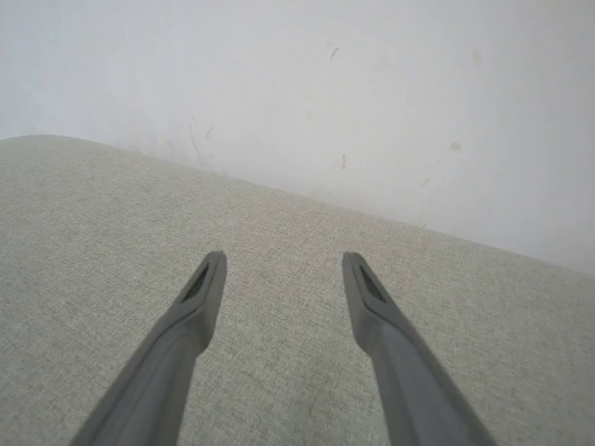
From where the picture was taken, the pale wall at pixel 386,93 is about 34.2 centimetres away.
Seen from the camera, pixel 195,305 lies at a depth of 8.4 centimetres.
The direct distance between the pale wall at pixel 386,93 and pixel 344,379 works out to 30.3 centimetres.
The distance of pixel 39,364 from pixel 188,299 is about 11.9 centimetres.
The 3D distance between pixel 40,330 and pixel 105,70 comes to 51.8 centimetres.
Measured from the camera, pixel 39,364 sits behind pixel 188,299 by 5.4 centimetres.
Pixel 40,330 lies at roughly 15.5 centimetres from the camera.
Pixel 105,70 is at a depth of 50.9 centimetres.
